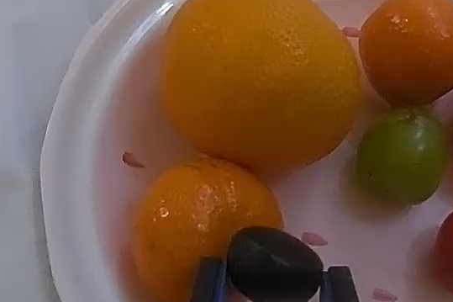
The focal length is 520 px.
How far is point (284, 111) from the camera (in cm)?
14.0
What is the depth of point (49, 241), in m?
0.135
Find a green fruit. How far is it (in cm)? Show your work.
Pixel: (404, 150)
Endpoints: (389, 199), (416, 109)
Span in pixels = √((416 - 389)² + (199 - 109)²) = 94 px
Physical span ≈ 3.0 cm
Distance from the camera = focal length · physical span / span in pixels = 520 · 3.0 / 94 = 16.6 cm
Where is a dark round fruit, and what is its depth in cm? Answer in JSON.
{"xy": [278, 271], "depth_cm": 11.3}
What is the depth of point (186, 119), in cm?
14.5
